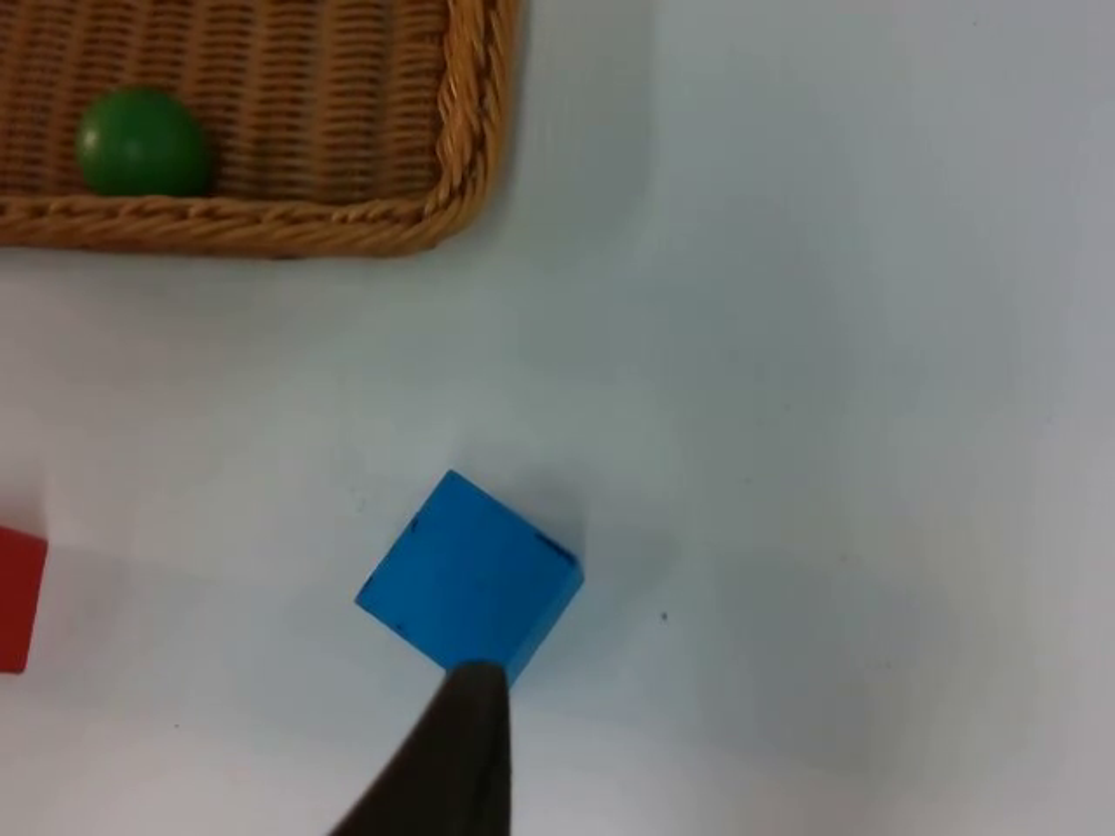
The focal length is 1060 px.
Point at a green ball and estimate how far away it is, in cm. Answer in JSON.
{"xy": [141, 143], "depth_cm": 36.4}
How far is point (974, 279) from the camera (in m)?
0.38
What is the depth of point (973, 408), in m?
0.37
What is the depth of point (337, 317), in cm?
39.8
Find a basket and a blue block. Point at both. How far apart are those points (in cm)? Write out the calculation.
Basket: at (354, 114), depth ≈ 40.0 cm
Blue block: at (471, 584), depth ≈ 32.5 cm
Gap across the image ≈ 17.4 cm
Depth gap = 40.0 - 32.5 = 7.5 cm
Straight-line distance = sqrt(gap across the image^2 + depth gap^2) = sqrt(17.4^2 + 7.5^2) = 18.9 cm
